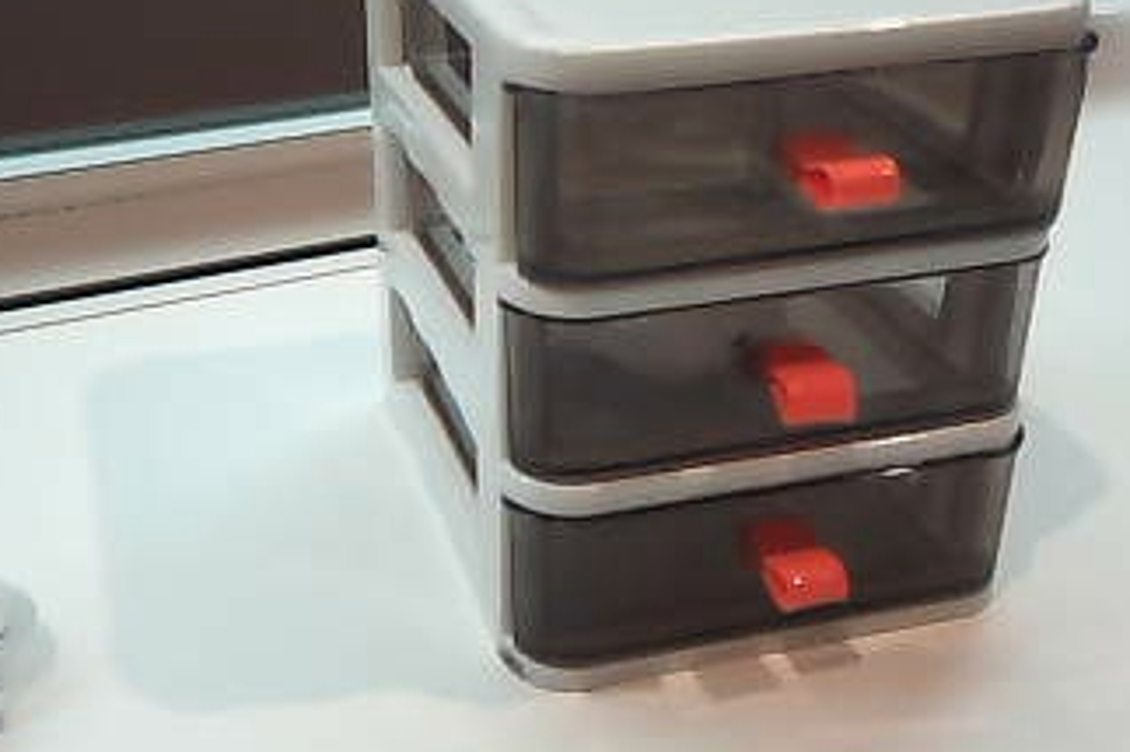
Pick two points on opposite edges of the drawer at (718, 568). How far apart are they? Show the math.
Physical size ≈ 12.6 cm
Endpoints: (504, 594), (994, 536)
Size in the image = √((994 − 504)² + (594 − 536)²) = 493 px
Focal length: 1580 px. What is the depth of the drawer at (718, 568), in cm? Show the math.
Distance from the camera = focal length × physical size ÷ size in the image = 1580 × 12.6 ÷ 493 = 40.4 cm
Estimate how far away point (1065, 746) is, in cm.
36.1
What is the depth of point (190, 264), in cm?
61.9
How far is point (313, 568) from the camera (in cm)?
43.0
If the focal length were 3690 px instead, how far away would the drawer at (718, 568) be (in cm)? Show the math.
Distance from the camera = focal length × physical size ÷ size in the image = 3690 × 12.6 ÷ 493 = 94.3 cm
